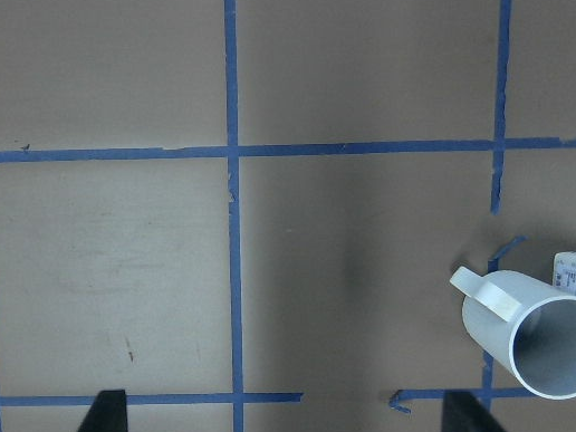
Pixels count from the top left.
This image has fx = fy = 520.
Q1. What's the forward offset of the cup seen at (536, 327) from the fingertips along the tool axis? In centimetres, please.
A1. 31.2

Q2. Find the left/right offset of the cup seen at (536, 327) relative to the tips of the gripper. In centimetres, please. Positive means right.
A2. 26.2

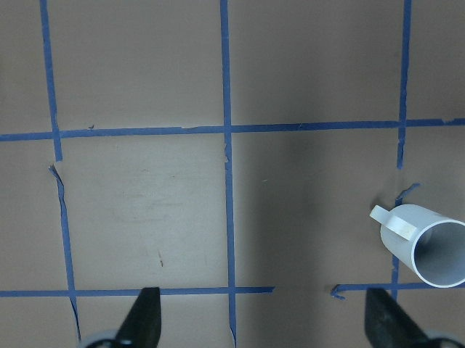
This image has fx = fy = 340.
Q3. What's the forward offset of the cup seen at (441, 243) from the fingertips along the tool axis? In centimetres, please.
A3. 28.7

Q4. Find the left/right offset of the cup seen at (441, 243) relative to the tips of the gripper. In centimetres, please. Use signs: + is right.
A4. 26.7

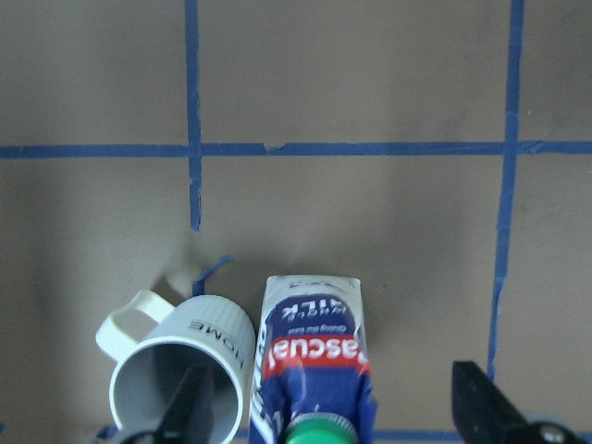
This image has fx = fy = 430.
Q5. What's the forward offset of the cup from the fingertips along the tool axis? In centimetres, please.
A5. 11.8

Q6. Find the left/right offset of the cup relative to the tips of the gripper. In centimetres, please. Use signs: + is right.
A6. -7.2

